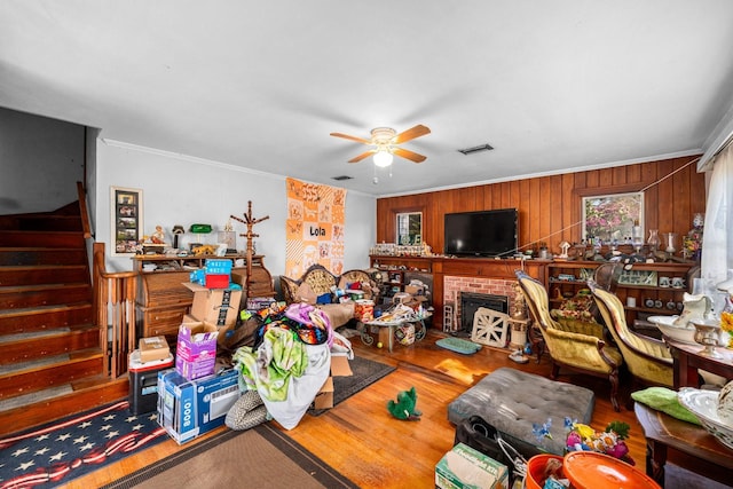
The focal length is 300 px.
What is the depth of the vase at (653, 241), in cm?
361.5
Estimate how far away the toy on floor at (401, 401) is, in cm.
248.2
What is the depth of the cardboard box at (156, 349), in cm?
264.6
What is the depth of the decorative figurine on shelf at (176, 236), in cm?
368.8
